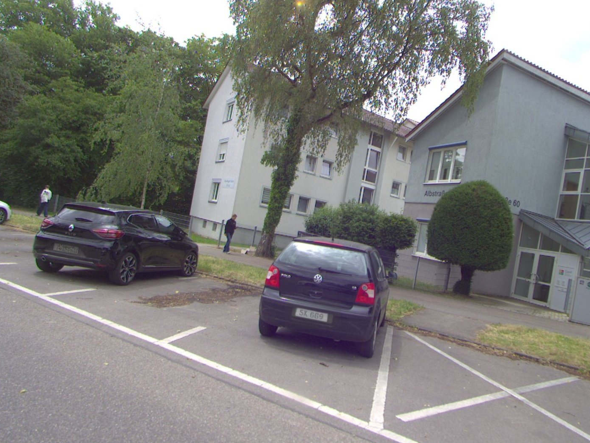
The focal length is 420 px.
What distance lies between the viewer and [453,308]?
10.6 metres

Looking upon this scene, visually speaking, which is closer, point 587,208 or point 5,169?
point 587,208

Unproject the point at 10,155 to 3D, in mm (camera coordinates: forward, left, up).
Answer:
(27590, 17410, 3920)

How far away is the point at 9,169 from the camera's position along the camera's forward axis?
29.8 metres

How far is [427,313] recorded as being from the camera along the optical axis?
924cm

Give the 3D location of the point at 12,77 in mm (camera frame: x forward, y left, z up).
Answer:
(22572, 14129, 6990)

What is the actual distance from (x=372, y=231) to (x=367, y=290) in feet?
33.9

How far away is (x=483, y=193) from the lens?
1343 centimetres

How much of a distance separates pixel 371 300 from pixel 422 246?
1536 cm

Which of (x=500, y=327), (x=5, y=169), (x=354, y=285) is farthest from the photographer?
(x=5, y=169)

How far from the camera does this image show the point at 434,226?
14222mm

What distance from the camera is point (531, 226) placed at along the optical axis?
16.6 meters

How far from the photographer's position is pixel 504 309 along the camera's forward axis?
1185cm

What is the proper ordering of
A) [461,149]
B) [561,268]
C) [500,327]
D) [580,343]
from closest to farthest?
[580,343] → [500,327] → [561,268] → [461,149]

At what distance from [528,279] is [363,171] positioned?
45.2 feet

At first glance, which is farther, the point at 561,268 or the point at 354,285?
the point at 561,268

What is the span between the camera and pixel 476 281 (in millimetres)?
16256

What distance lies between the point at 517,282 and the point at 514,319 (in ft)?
25.5

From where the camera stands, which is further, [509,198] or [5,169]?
[5,169]

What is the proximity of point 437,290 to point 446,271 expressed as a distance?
270 cm

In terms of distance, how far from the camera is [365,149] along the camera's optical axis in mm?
27903

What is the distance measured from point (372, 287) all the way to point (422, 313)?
4550 millimetres

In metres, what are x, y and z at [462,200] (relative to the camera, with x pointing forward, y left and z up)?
(13.53, -5.64, 0.67)
